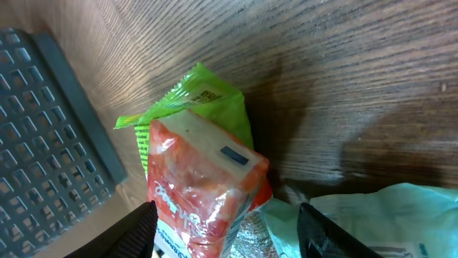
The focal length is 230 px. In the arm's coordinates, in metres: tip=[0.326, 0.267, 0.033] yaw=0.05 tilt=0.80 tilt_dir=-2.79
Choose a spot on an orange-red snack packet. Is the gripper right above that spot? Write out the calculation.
Orange-red snack packet: at (207, 171)
Where the gripper would land: (226, 213)
Gap right in the picture ≈ -0.009 m
Gap up in the picture ≈ 0.019 m
Picture right, in the arm's axes = (cos(yaw), sin(yaw)) = (cos(0.05), sin(0.05)) = (0.999, 0.050)
Picture up, in the arm's axes = (-sin(yaw), cos(yaw)) = (-0.050, 0.999)
Move = gap right × picture right + gap up × picture up = -0.009 × (0.999, 0.050) + 0.019 × (-0.050, 0.999) = (-0.010, 0.019) m
Target = tip + move = (0.326, 0.267) + (-0.010, 0.019) = (0.316, 0.286) m
Length of the move = √((-0.010)² + 0.019²) = 0.021 m
Lined up (within 0.02 m)? 0.021 ≥ 0.02, so no
